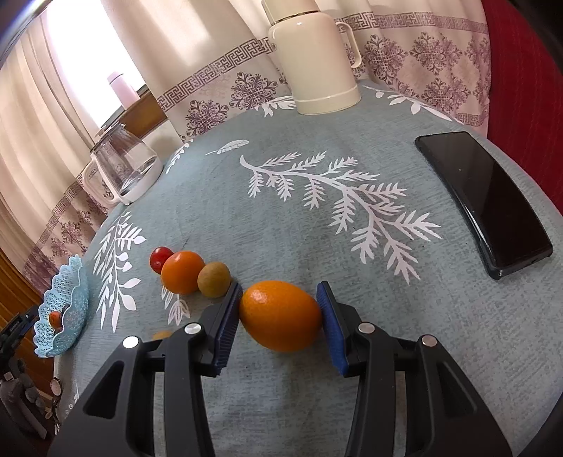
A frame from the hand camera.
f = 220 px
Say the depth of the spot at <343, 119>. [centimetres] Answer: Roughly 27.7 centimetres
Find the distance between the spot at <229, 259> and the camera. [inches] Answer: Roughly 7.2 inches
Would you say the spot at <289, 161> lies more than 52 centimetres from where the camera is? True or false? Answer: False
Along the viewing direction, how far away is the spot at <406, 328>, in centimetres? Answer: Roughly 9.5 centimetres
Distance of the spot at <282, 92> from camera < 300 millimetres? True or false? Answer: False
